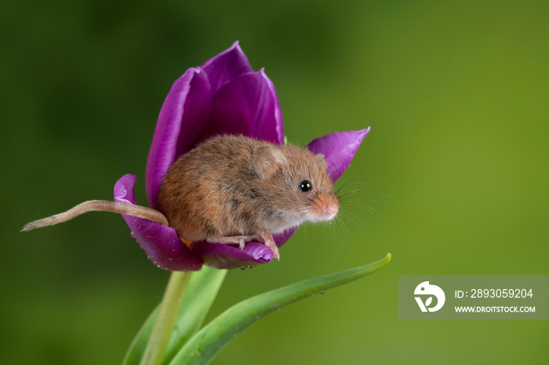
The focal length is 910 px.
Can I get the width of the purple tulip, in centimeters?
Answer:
6.4 centimetres.
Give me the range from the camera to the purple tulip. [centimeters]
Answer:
27.1 centimetres.
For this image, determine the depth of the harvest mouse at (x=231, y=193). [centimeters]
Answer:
25.6 centimetres.
